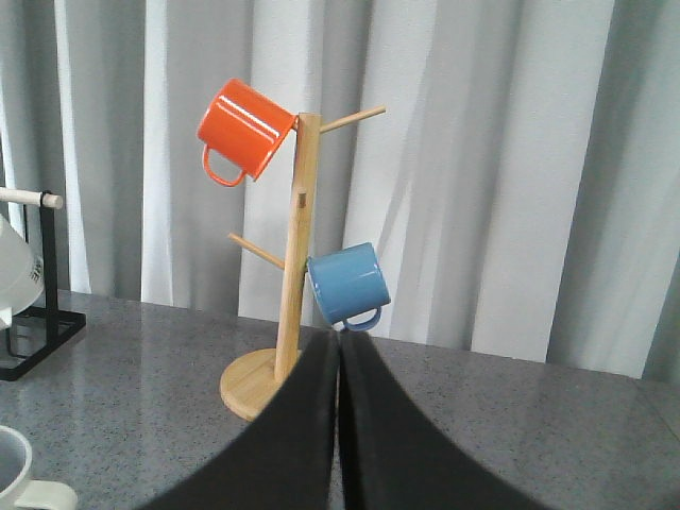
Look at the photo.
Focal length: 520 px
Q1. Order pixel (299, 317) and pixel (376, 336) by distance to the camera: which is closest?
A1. pixel (299, 317)

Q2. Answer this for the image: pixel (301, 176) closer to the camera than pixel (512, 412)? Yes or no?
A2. yes

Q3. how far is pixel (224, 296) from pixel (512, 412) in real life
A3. 0.408m

